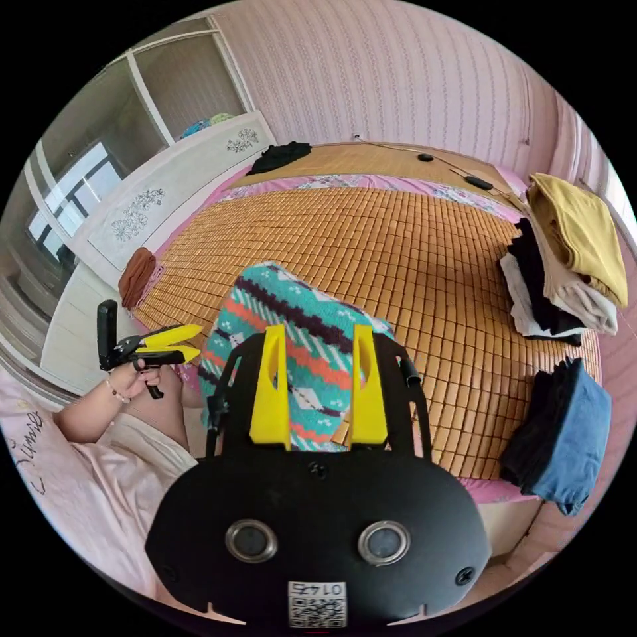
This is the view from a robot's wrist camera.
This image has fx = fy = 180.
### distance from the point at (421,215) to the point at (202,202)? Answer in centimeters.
Roughly 170.1cm

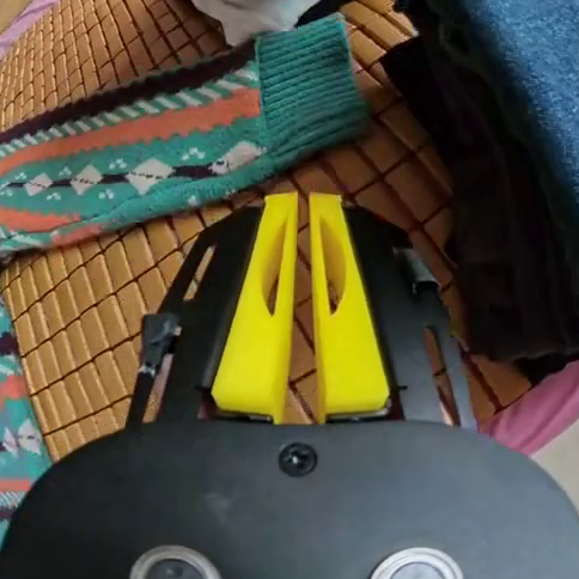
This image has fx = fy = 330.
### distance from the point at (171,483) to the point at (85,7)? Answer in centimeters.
Roughly 81.5cm

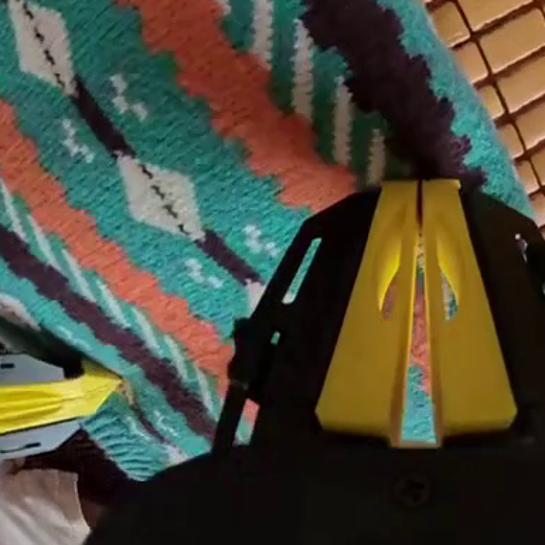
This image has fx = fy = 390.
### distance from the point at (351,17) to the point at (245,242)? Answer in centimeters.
Roughly 12.4cm

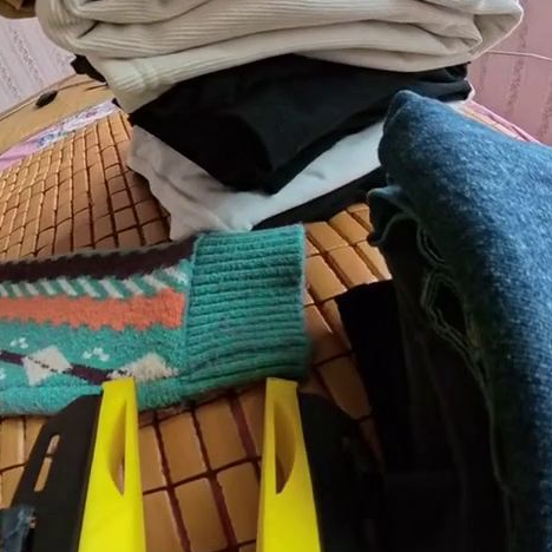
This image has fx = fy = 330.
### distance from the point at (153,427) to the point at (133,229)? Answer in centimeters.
Roughly 26.0cm

